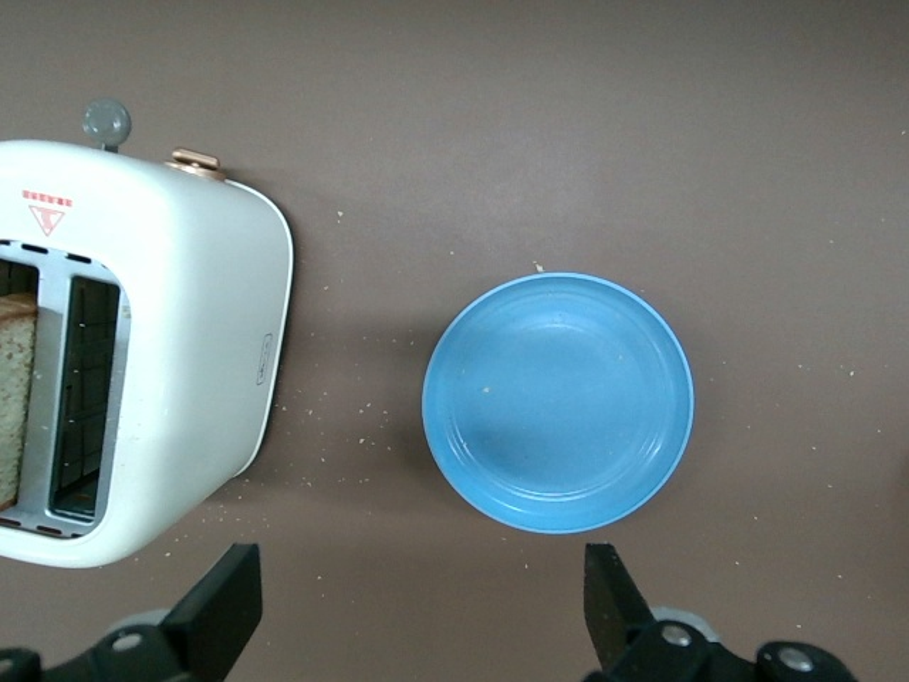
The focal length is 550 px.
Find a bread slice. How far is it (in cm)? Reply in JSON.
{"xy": [17, 306], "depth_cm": 26.7}
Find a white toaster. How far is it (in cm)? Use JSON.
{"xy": [156, 266], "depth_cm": 26.7}
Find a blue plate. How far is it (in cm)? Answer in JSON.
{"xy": [560, 391], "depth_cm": 42.3}
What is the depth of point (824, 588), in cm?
44.6
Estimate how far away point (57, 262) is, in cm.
27.0
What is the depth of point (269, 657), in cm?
47.8
